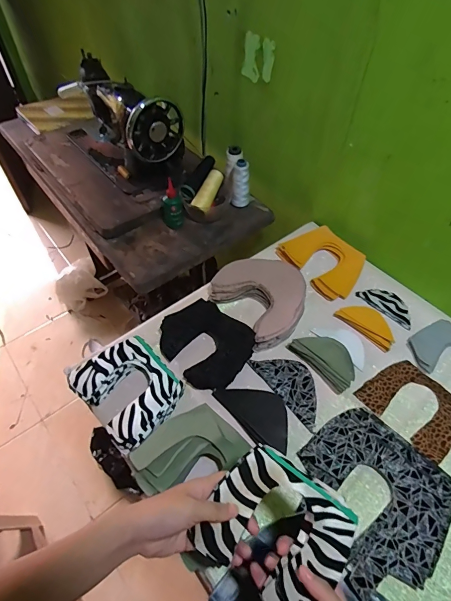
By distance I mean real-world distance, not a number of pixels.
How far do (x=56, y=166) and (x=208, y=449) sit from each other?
84.0cm

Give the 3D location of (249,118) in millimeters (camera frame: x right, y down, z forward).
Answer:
(56, -425, 849)

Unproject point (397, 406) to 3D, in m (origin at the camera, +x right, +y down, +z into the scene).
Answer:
(0.277, 0.170, 0.586)

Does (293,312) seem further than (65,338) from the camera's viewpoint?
No

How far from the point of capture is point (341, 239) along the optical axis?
2.550 feet

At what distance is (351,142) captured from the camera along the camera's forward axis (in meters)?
0.675

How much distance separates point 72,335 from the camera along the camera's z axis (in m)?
1.537

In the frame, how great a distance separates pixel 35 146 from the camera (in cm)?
101.3

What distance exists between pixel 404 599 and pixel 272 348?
1.221 ft

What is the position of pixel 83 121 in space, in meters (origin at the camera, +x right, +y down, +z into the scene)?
(-0.423, -0.535, 1.090)

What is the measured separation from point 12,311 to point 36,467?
2.238ft

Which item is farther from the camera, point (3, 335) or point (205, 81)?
point (3, 335)

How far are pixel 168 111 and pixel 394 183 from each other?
0.487 m

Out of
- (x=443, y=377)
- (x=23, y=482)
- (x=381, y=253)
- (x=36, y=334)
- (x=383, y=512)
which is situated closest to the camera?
(x=383, y=512)

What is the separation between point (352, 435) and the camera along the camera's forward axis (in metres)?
0.545

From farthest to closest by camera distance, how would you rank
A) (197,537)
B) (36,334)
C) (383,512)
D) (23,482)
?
(36,334)
(23,482)
(383,512)
(197,537)

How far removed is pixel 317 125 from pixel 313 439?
58.0 centimetres

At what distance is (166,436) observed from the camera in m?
0.525

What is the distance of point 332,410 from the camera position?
58.2 centimetres

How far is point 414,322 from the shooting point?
680 mm

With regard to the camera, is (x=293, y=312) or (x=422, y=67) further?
(x=293, y=312)

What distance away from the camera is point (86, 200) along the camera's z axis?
89.7 centimetres
